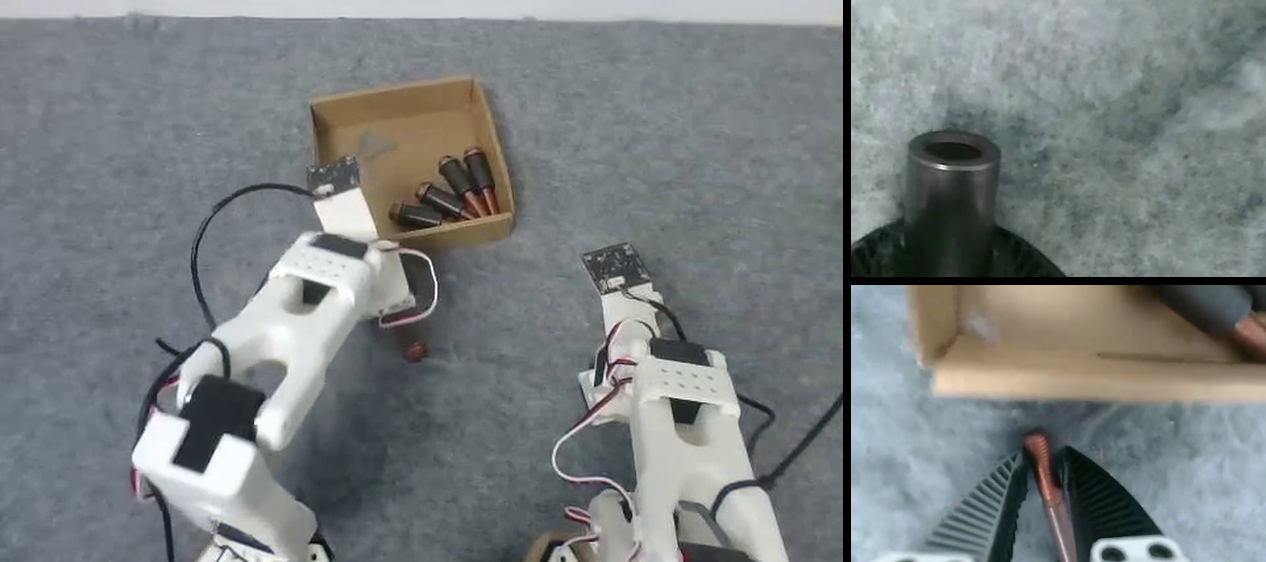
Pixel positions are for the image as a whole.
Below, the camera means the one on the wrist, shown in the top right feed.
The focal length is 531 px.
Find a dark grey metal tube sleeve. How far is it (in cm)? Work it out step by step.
Pixel: (949, 213)
Opposite edges: (903, 218), (993, 226)
Span in the image = sqrt((993 - 903)^2 + (226 - 218)^2) = 90 px
Actual span ≈ 1.8 cm
Depth = focal length * actual span / span in the image = 531 * 1.8 / 90 = 10.6 cm
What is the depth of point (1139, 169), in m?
0.12
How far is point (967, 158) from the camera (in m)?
0.11
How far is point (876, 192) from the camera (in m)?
0.12
